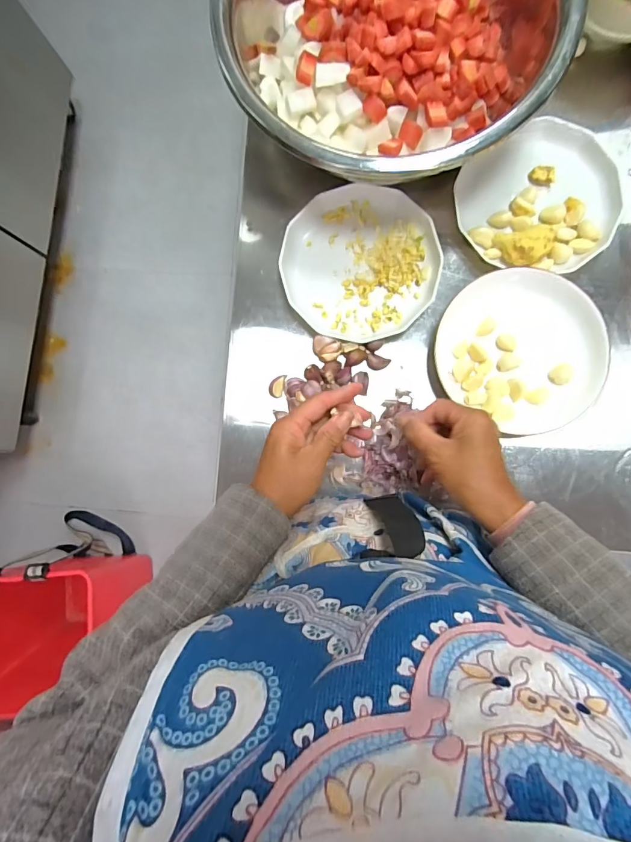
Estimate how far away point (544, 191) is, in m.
0.521
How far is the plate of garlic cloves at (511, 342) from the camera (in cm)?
52.2
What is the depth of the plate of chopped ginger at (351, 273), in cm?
56.1
